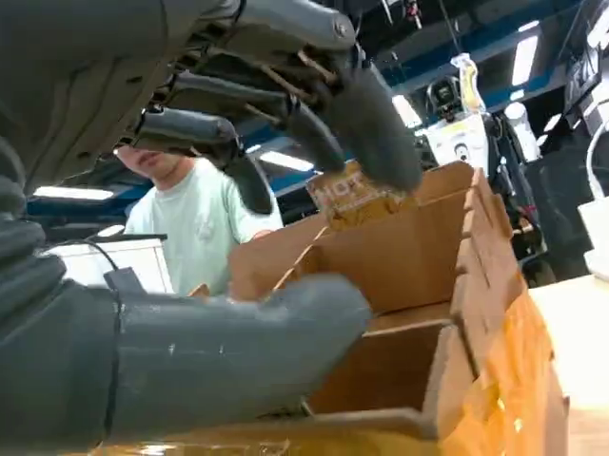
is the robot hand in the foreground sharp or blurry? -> partly blurry, especially the fingertips
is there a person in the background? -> yes, someone is standing behind the box.
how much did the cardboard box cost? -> can't tell from the photo
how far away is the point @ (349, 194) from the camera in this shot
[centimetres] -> roughly 21.6 cm
